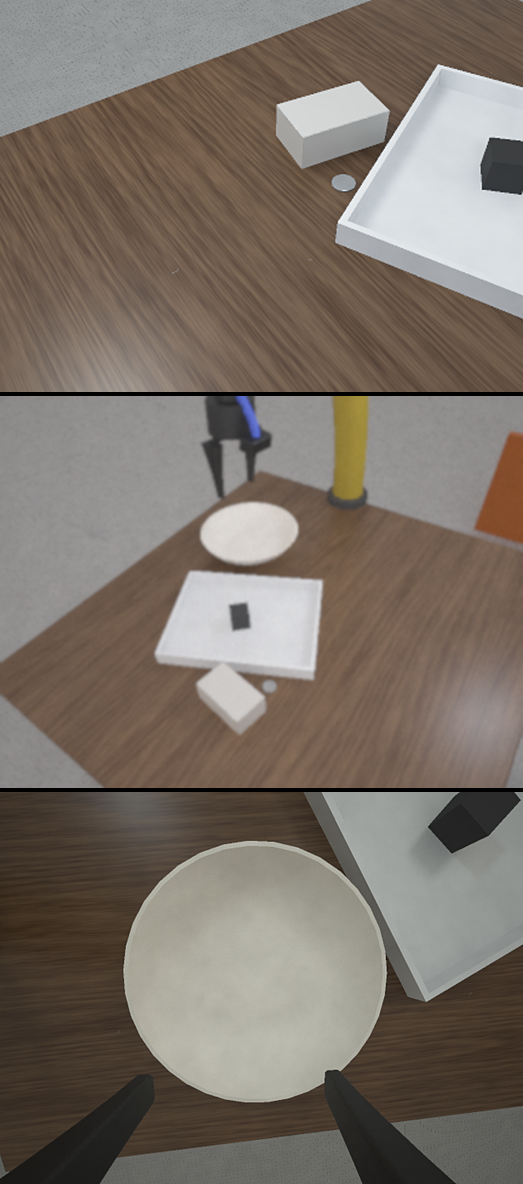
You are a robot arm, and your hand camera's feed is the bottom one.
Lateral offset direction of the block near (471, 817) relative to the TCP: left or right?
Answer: right
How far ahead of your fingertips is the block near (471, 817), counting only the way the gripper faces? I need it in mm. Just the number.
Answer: 86
